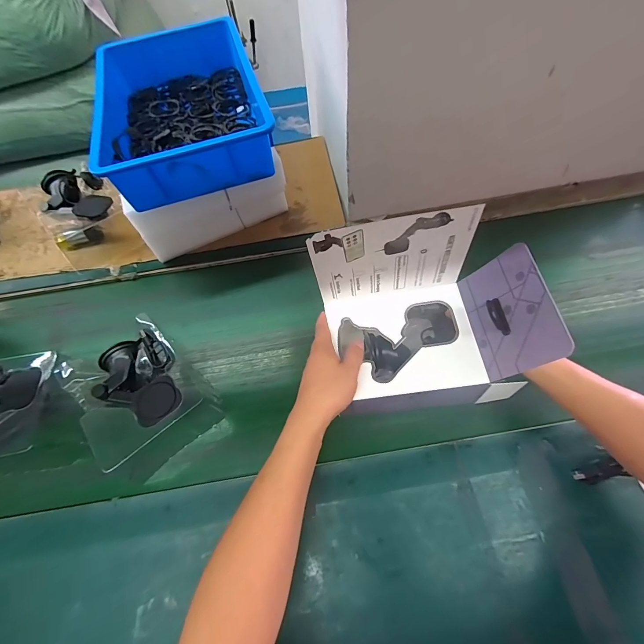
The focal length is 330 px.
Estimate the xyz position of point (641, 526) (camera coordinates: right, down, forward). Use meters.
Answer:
(0.390, 0.250, 0.401)

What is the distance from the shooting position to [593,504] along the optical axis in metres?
0.413

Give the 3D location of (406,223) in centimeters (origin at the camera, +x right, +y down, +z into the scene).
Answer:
(9.4, -11.0, 36.4)

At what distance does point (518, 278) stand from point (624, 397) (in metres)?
0.162

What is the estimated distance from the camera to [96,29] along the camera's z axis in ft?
3.708

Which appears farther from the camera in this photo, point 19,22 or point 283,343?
point 19,22

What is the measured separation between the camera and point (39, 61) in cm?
111.1

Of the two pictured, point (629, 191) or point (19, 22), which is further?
point (19, 22)

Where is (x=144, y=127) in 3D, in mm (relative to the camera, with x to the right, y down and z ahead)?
(-331, -363, 615)

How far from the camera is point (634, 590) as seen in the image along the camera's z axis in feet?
1.219

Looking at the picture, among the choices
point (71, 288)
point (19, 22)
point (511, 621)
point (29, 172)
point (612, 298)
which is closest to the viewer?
point (511, 621)

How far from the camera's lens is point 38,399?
0.472 meters

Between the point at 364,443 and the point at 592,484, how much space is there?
287 mm

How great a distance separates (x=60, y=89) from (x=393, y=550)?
5.764 ft

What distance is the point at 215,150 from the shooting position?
500 millimetres

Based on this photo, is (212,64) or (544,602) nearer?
(544,602)

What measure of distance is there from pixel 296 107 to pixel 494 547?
2559mm

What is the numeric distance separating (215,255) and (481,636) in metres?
0.703

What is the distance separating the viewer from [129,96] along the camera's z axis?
71.0 centimetres

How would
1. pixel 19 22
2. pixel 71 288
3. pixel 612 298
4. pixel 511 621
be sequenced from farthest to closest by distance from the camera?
pixel 19 22 → pixel 71 288 → pixel 612 298 → pixel 511 621

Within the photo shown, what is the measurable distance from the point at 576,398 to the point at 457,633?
0.970 feet

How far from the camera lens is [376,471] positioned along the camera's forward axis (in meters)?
0.440

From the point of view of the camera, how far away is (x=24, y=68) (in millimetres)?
1119
